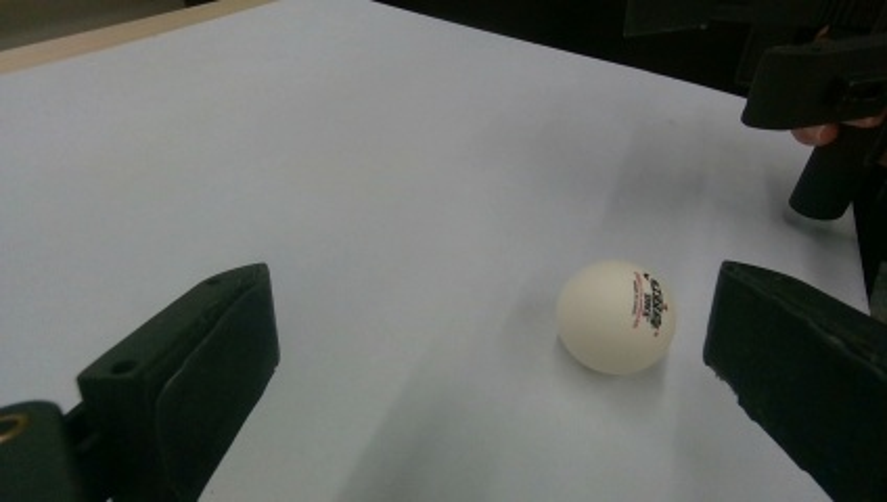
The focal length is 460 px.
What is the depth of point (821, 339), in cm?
5.9
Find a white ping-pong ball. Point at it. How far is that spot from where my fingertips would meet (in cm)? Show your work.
Where the fingertips would meet: at (482, 281), depth ≈ 11.4 cm
White ping-pong ball: at (613, 302), depth ≈ 14.7 cm
Forward = object depth - fingertip depth = 14.7 - 11.4 = 3.3 cm
Right of the fingertips ≈ 4.5 cm
Down from the fingertips ≈ 0.9 cm
Distance = √(forward² + right² + down²) = √(3.3² + 4.5² + 0.9²) = 5.7 cm
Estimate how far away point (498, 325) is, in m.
0.18
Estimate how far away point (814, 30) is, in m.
0.20
